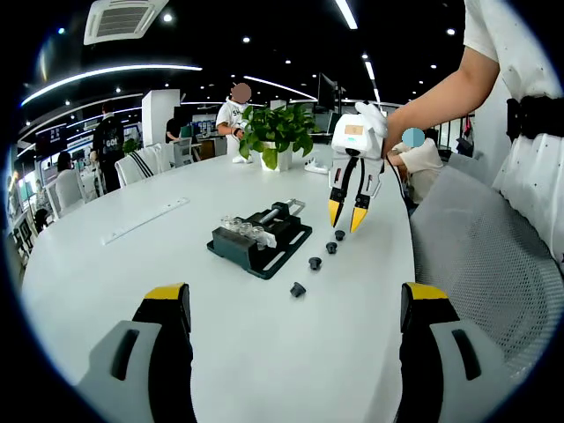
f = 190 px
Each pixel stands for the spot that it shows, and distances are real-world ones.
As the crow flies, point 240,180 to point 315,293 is 56.8 centimeters.
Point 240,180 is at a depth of 69.4 centimeters.
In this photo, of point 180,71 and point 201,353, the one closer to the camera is point 201,353.
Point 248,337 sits 16.0 centimeters from the camera.
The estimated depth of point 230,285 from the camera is 23.0 centimeters.
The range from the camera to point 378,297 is 20.4 centimeters.
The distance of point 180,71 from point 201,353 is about 547.7 centimeters.
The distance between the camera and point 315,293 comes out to 22.0 centimeters.
